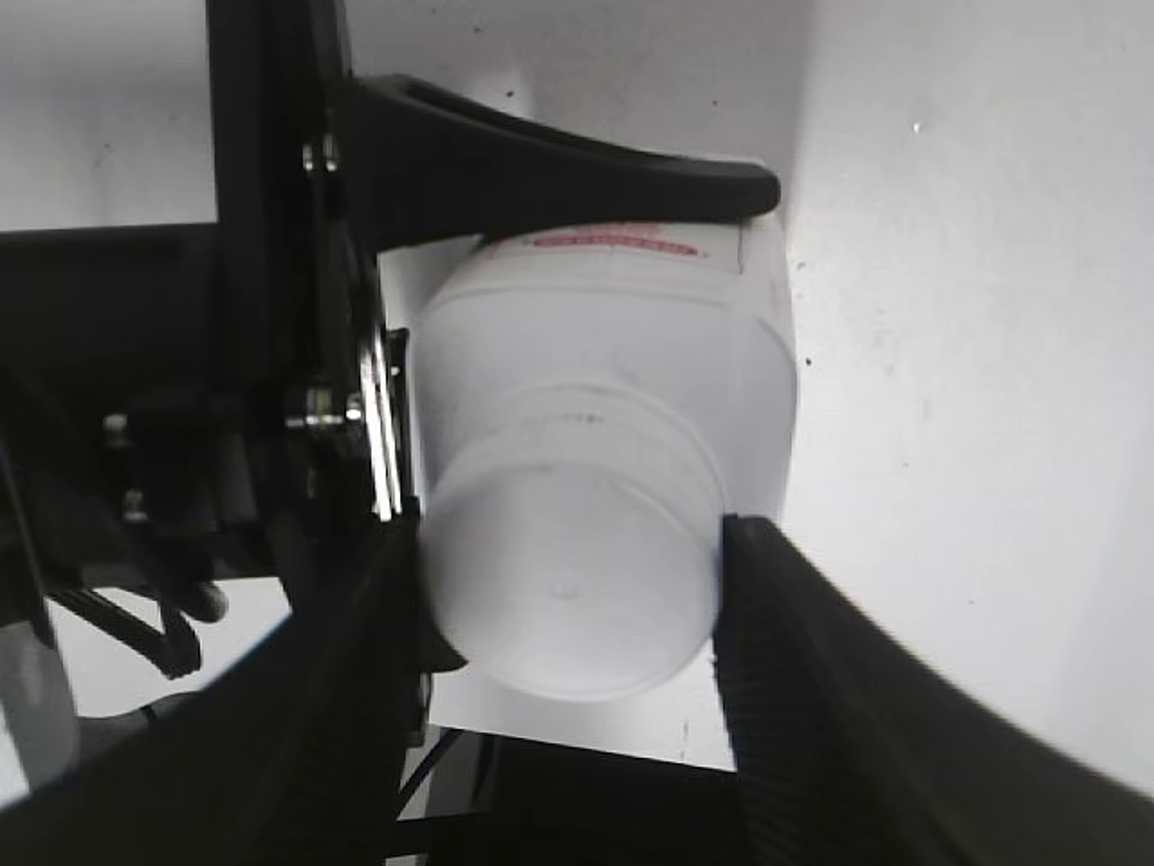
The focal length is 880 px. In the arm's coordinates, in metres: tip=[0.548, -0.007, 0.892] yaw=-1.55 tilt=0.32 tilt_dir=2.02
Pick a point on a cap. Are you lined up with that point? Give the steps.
Cap: pixel (567, 578)
Going straight down, the gripper lands at: (572, 585)
Error right in the picture ≈ 0.002 m
Error up in the picture ≈ 0.013 m
Picture right, in the arm's axes = (cos(yaw), sin(yaw)) = (cos(-1.55), sin(-1.55)) = (0.021, -1.000)
Picture up, in the arm's axes = (-sin(yaw), cos(yaw)) = (1.000, 0.021)
Move = error right · picture right + error up · picture up = 0.002 · (0.021, -1.000) + 0.013 · (1.000, 0.021) = (0.013, -0.002) m
Goal = tip + move = (0.548, -0.007) + (0.013, -0.002) = (0.561, -0.009) m
Length of the move = √(0.013² + (-0.002)²) = 0.013 m
Lined up (within 0.02 m)? 0.013 < 0.02, so yes
